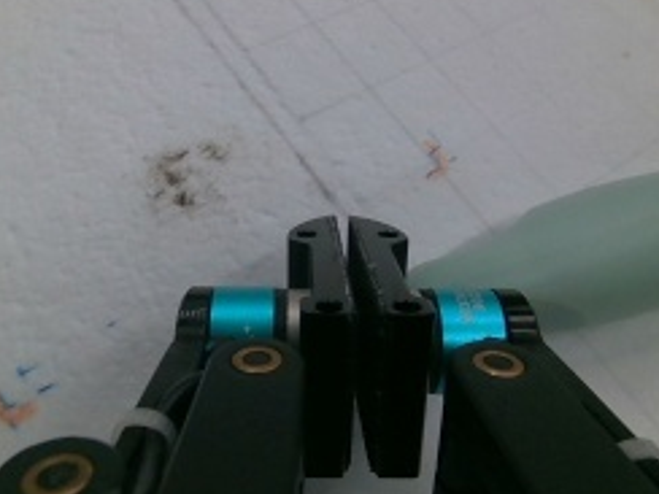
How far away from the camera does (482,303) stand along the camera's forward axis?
0.08 meters

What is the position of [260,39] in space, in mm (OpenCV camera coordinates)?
(-17, -50, 139)

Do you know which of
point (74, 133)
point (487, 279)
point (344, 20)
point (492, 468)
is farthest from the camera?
point (344, 20)

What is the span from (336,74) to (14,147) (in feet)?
0.24

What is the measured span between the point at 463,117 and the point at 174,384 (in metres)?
0.10

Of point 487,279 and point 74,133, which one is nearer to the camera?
point 487,279

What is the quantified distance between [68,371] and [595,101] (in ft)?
0.44

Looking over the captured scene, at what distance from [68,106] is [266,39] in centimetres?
4.9

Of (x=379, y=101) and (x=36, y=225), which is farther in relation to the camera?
(x=379, y=101)

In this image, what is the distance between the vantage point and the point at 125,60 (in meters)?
0.13

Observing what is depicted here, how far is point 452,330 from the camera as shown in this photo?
79 mm

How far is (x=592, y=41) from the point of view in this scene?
0.16 m

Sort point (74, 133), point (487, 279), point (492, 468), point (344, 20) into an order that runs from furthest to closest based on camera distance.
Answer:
point (344, 20) → point (74, 133) → point (487, 279) → point (492, 468)

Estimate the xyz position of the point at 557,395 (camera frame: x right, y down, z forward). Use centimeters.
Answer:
(2.4, 1.6, 6.4)

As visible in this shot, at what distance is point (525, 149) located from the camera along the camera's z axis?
138 millimetres

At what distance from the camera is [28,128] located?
11.7cm

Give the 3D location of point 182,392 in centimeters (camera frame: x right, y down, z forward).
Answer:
(-1.7, 1.7, 6.8)

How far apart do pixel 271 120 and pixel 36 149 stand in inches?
1.96

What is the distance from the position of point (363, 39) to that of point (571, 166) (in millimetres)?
58

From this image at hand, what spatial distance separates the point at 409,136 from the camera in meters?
0.13

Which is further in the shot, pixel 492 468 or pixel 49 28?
pixel 49 28

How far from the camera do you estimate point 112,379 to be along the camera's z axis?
9.9 cm

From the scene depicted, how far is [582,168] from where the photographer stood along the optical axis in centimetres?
13.9
